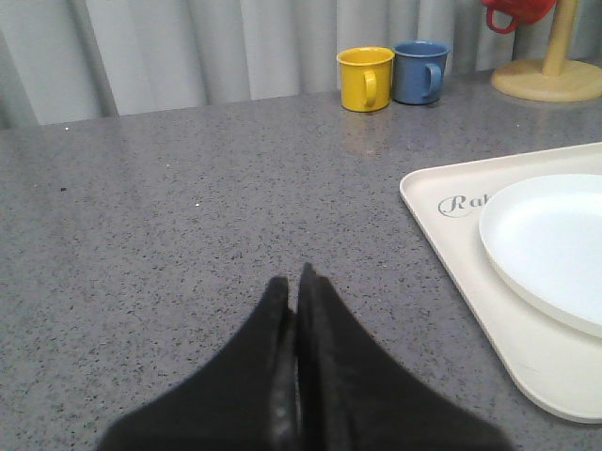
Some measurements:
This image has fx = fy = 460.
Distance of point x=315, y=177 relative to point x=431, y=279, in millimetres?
That's roughly 186 mm.

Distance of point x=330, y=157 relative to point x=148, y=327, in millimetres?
That's roughly 281 mm.

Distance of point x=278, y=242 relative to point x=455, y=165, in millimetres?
That's roughly 199 mm.

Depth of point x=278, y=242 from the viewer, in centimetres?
It's roughly 40.2 cm from the lens.

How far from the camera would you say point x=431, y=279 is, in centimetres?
About 34.9 cm.

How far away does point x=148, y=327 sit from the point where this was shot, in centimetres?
Somewhere near 33.2 cm.

